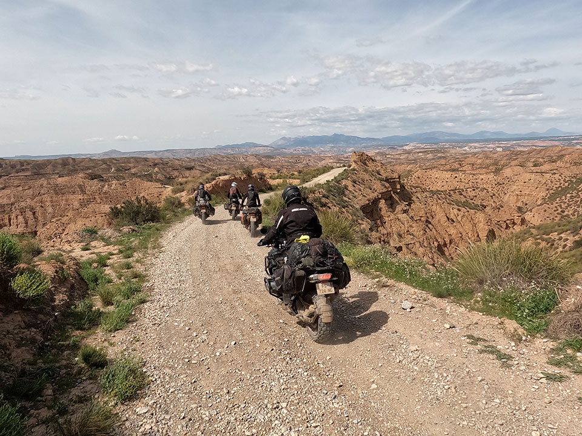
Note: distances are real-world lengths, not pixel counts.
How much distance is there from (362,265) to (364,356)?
3832 mm

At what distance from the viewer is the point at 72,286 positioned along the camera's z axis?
7324 mm

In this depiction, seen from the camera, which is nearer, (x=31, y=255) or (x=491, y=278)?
(x=491, y=278)

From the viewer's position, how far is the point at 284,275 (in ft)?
17.5

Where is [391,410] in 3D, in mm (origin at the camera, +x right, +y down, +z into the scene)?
(1185, 2260, 3805)

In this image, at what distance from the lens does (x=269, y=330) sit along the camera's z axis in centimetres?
571

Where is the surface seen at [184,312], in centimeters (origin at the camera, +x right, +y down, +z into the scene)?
(-218, 194, 663)

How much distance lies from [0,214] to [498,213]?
53548 mm

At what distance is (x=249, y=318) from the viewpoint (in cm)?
620

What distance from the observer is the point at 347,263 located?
8.47 metres

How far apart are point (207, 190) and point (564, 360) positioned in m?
23.8

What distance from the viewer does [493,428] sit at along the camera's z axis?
11.2 ft

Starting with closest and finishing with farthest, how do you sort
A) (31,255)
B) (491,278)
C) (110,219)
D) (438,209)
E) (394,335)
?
(394,335) → (491,278) → (31,255) → (110,219) → (438,209)

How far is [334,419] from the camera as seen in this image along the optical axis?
12.1 ft

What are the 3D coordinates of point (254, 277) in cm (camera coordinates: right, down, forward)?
(-95, 158, 855)

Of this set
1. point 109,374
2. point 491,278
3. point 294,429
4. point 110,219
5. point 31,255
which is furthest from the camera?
point 110,219

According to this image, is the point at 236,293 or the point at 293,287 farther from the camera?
the point at 236,293

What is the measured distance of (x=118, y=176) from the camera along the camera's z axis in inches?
1911

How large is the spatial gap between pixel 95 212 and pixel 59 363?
20643 millimetres

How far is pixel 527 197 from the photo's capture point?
5159cm

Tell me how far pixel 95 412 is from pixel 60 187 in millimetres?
34366

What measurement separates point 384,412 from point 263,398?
57.3 inches

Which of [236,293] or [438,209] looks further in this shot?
[438,209]
